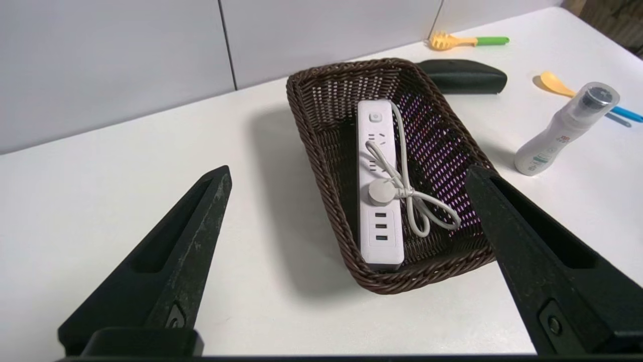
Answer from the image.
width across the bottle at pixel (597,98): 3.9 centimetres
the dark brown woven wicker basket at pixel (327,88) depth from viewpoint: 45.6 centimetres
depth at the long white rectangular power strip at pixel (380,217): 38.0 centimetres
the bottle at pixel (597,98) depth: 37.2 centimetres
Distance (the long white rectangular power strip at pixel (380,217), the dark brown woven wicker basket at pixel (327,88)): 19.7 centimetres
